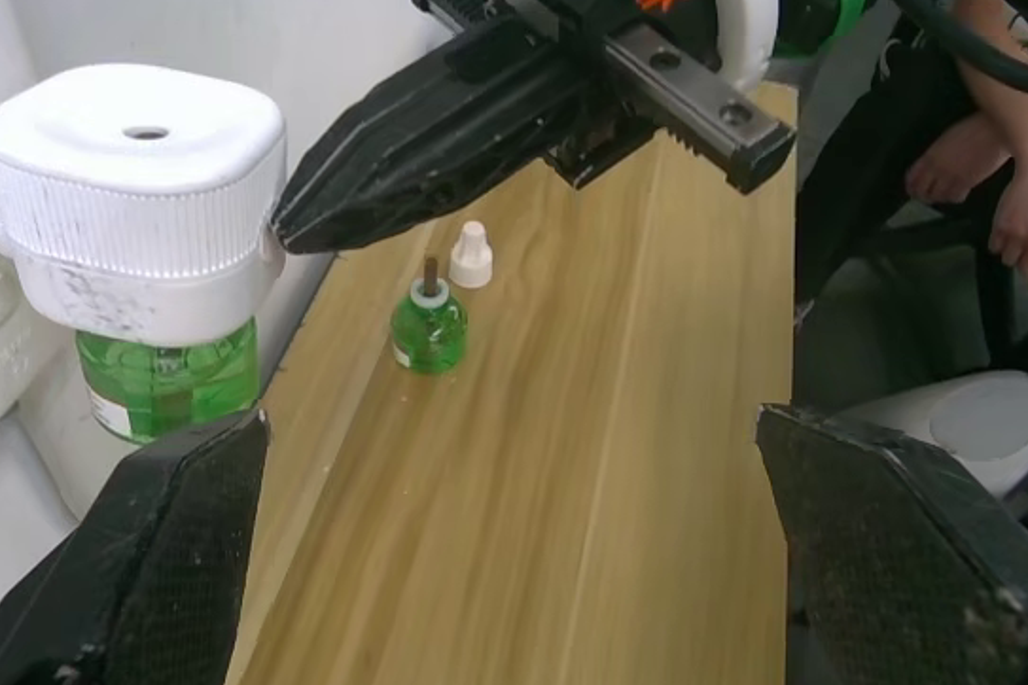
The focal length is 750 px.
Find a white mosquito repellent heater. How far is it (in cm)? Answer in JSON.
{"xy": [133, 171], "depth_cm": 12.9}
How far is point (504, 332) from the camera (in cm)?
44.5
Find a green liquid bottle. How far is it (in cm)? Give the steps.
Location: (167, 377)
Edge pixels: (90, 389), (258, 376)
Span in pixels = √((258 − 90)² + (389 − 376)²) = 169 px
True span ≈ 3.9 cm
Depth = focal length × true span ÷ span in pixels = 750 × 3.9 ÷ 169 = 17.3 cm
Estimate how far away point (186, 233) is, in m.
0.135
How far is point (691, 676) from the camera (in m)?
0.325
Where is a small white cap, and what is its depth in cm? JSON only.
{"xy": [470, 256], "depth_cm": 43.2}
